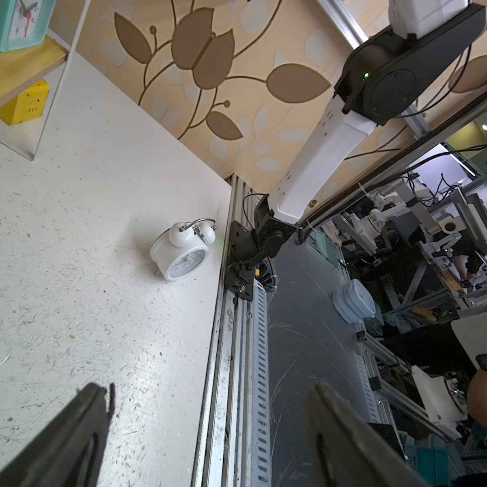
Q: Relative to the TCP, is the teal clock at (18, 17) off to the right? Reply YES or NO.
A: NO
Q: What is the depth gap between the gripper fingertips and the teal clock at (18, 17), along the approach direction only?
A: 22.2 centimetres
